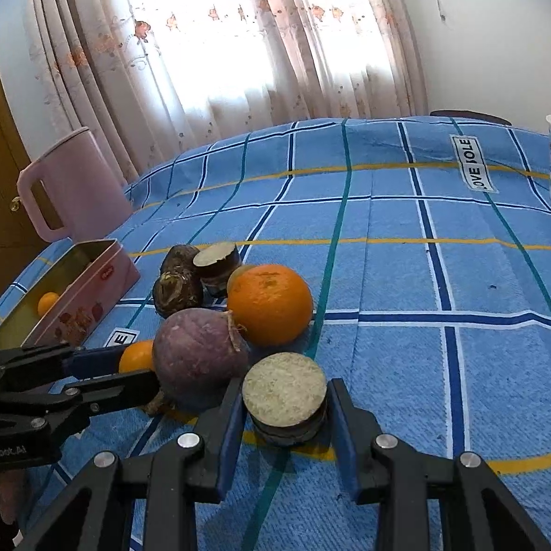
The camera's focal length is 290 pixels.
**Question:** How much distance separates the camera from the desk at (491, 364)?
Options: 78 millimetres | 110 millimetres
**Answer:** 110 millimetres

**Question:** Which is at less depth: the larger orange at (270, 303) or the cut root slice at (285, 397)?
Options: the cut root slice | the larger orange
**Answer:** the cut root slice

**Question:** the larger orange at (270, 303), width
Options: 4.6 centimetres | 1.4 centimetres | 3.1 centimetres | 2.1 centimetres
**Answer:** 4.6 centimetres

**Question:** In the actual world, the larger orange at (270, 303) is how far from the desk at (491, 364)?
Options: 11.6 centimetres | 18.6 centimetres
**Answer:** 11.6 centimetres

